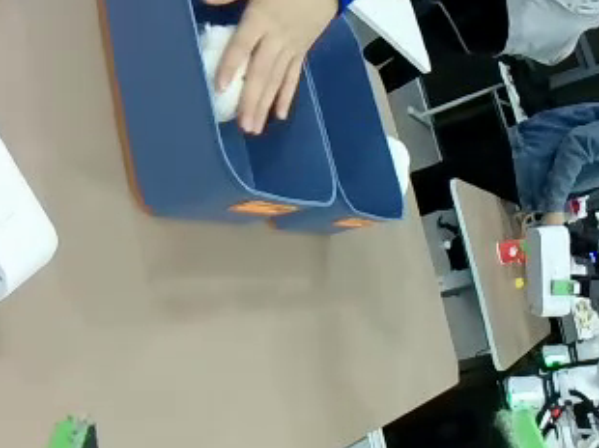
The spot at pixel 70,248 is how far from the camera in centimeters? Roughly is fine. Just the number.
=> 47
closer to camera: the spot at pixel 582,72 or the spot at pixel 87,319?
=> spot at pixel 87,319
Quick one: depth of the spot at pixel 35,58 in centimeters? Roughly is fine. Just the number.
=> 49
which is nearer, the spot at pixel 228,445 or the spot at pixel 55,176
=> spot at pixel 55,176
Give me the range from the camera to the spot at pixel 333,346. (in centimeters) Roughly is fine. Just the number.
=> 78
